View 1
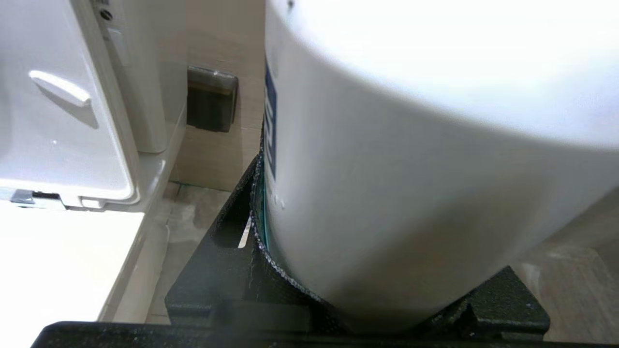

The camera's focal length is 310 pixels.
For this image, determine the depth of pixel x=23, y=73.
269 mm.
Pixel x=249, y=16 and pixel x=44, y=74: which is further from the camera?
Pixel x=249, y=16.
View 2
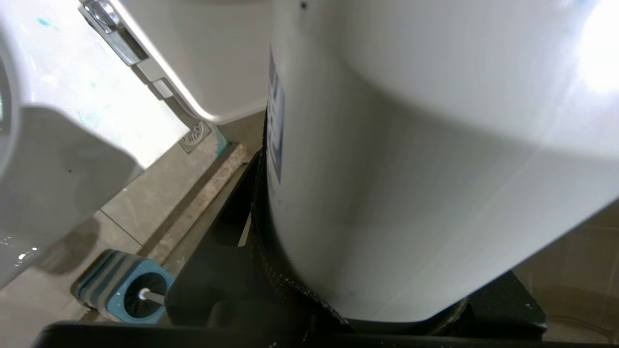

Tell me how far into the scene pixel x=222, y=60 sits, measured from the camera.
270 mm.
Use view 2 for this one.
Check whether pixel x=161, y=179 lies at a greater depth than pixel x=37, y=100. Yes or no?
Yes.
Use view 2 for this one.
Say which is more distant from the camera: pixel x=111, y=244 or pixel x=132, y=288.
Pixel x=111, y=244.
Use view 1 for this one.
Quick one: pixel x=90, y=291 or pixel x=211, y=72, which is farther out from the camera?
Pixel x=211, y=72.
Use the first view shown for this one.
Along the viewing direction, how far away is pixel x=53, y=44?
254 mm.
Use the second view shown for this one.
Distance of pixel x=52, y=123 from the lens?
265 mm.
